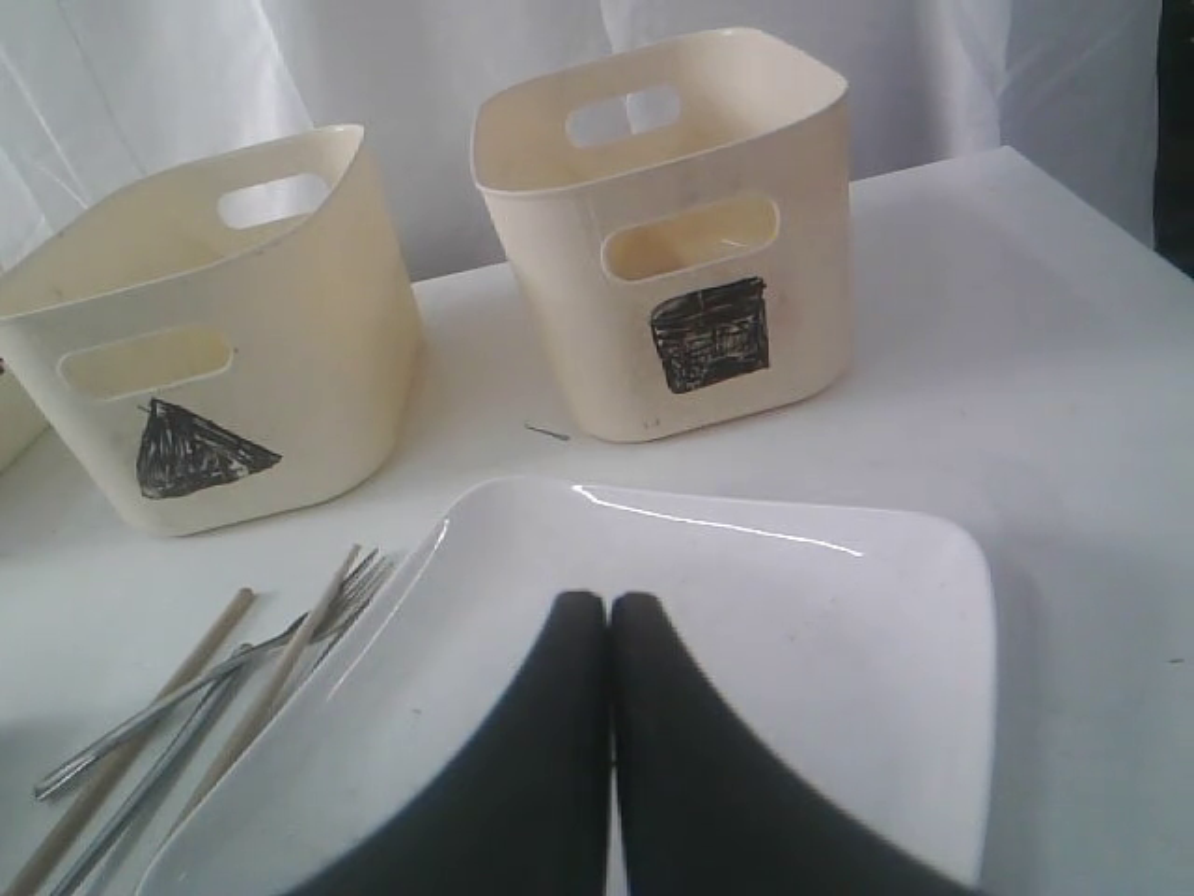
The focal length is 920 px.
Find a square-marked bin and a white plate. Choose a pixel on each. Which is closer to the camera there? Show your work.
Square-marked bin: pixel (678, 251), depth ≈ 55.1 cm
White plate: pixel (840, 624), depth ≈ 30.0 cm
Compare the depths: 30.0 < 55.1
Closer: white plate
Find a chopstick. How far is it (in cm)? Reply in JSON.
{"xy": [114, 766], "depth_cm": 33.0}
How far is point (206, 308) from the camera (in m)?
0.384
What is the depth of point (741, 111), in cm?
52.6
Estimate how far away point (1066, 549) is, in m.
0.306
